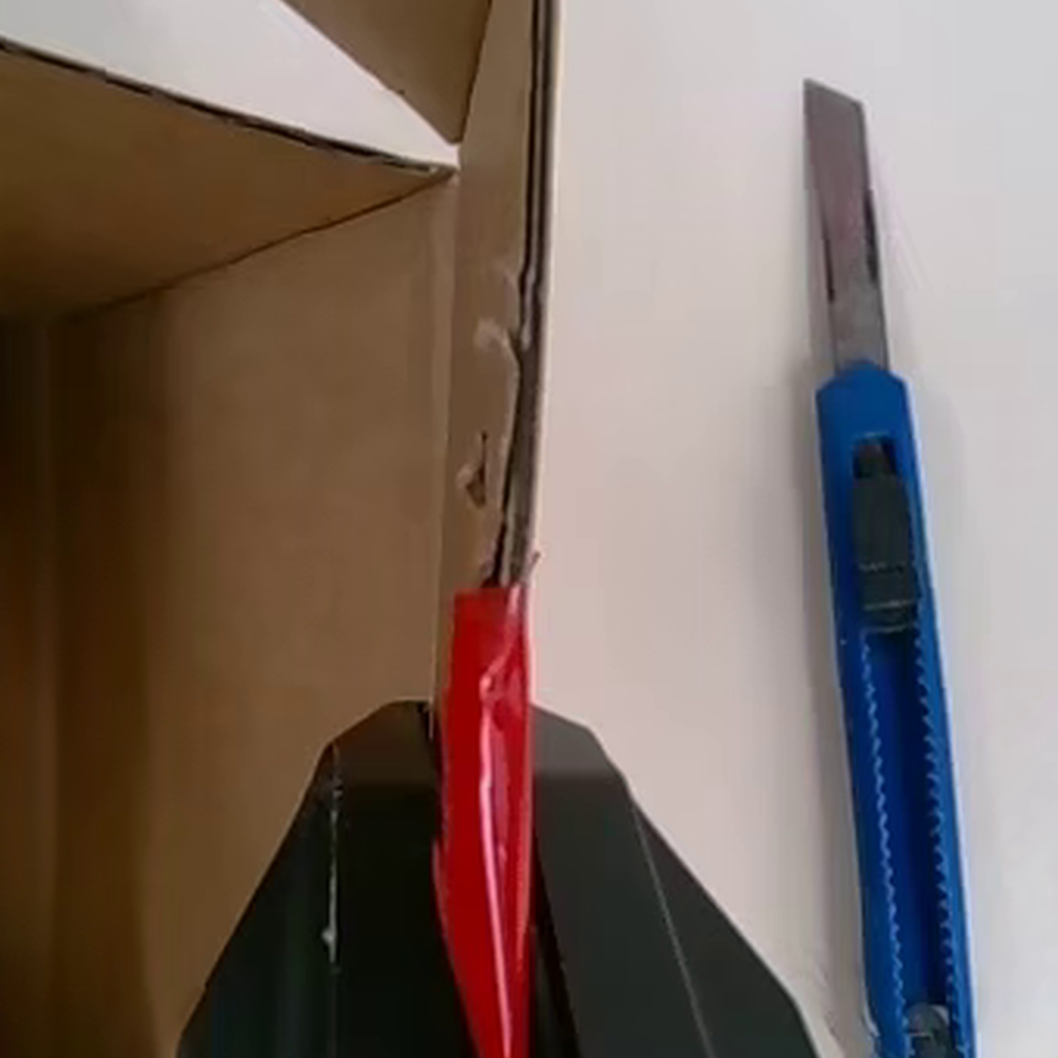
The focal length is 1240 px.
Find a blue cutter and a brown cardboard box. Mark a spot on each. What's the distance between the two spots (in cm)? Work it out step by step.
Blue cutter: at (913, 950), depth ≈ 18.0 cm
Brown cardboard box: at (160, 418), depth ≈ 14.7 cm
Difference in the image plane ≈ 12.8 cm
Depth difference = 18.0 − 14.7 = 3.3 cm
Straight-line distance = √(difference in the image plane² + depth difference²) = √(12.8² + 3.3²) = 13.2 cm
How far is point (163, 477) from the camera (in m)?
0.147
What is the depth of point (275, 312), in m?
0.133
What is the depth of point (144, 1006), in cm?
14.3
